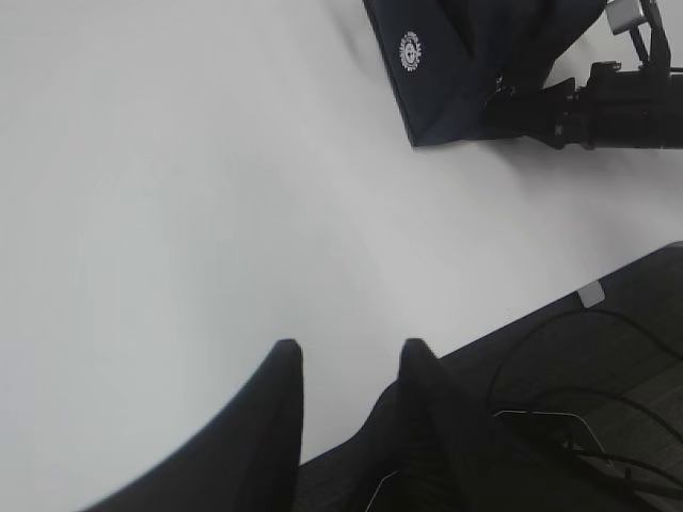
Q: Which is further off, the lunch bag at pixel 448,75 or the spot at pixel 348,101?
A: spot at pixel 348,101
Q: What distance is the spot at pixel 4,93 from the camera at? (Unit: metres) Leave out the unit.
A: 0.536
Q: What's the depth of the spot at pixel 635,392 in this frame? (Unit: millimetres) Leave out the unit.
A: 1179
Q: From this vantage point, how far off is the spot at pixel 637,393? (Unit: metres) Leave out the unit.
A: 1.179
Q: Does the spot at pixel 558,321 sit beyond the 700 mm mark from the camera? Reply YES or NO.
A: YES
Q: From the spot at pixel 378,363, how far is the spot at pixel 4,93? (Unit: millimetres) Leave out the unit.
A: 459
